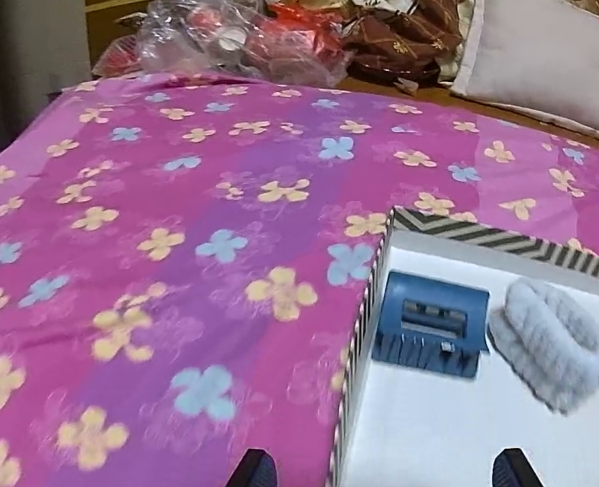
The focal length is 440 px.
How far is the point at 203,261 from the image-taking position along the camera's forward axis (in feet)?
1.05

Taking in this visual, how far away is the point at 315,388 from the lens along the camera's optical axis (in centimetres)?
23.3

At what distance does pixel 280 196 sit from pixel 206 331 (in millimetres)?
164

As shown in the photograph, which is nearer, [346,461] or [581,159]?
[346,461]

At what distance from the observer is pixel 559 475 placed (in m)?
0.18

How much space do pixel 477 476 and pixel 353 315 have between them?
0.417ft

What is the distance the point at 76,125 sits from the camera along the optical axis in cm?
51.6

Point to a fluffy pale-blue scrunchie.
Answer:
(556, 347)

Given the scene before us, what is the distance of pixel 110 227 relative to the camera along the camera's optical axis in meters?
0.36

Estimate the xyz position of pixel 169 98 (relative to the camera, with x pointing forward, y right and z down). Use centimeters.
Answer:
(61.3, -20.0, -22.3)

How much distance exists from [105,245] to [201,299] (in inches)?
4.79

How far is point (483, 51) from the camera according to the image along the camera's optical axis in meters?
0.77

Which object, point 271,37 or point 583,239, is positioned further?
point 271,37

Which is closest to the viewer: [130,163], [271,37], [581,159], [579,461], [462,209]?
[579,461]

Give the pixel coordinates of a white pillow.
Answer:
(549, 60)

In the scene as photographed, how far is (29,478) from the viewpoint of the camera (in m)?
0.19

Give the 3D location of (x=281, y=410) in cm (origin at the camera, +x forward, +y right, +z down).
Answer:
(22.2, -1.2, 8.8)

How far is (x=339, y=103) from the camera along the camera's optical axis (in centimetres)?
59.7

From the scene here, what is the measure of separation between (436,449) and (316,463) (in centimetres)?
6.4

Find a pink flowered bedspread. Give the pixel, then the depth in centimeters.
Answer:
[103,294], 29.6 centimeters
